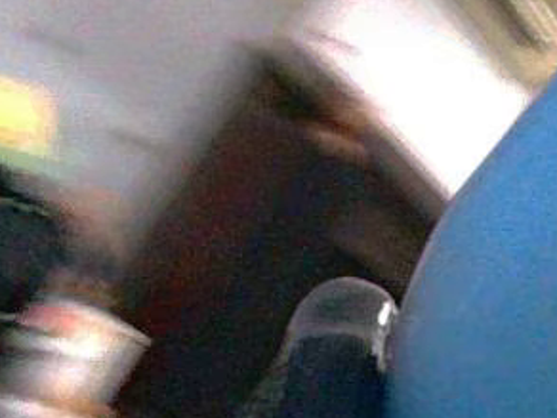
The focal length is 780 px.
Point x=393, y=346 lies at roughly 3 inches from the camera.
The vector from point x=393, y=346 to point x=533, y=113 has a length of 1 inch.
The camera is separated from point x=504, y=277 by 2 inches.
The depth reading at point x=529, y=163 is 2 inches.
